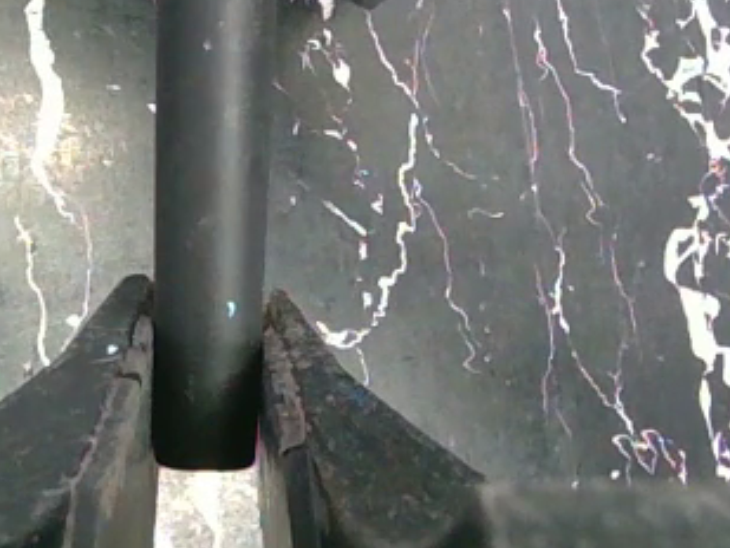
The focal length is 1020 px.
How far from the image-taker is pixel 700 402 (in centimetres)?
38.9

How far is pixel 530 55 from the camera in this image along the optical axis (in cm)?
35.2

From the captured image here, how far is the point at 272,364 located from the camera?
0.368 ft

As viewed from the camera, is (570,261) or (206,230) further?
(570,261)

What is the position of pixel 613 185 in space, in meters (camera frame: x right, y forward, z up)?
(0.085, 0.370, 0.032)

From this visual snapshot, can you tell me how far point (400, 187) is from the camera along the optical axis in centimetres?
32.5

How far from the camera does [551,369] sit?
354 millimetres

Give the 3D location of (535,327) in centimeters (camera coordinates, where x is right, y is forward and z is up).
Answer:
(5.5, 35.1, -1.7)

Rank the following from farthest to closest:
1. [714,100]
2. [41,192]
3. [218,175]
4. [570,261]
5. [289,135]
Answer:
[714,100] > [570,261] > [289,135] > [41,192] > [218,175]

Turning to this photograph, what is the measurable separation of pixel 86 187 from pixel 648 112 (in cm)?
20.9

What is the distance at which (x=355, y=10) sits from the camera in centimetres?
31.7

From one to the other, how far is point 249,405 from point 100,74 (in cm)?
17.5

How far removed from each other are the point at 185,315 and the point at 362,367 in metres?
0.198

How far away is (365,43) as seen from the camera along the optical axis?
1.045ft

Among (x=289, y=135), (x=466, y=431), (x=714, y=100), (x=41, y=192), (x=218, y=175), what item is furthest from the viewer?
(x=714, y=100)

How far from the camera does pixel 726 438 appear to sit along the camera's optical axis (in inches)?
15.54

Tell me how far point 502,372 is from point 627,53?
4.90 inches

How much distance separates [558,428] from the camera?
355 mm

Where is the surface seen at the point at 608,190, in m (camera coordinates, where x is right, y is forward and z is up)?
(0.083, 0.368, 0.030)

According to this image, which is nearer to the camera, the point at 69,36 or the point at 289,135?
the point at 69,36

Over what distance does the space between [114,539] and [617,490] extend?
0.164 ft

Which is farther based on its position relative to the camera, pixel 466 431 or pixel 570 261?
pixel 570 261

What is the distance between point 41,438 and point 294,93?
0.751 ft
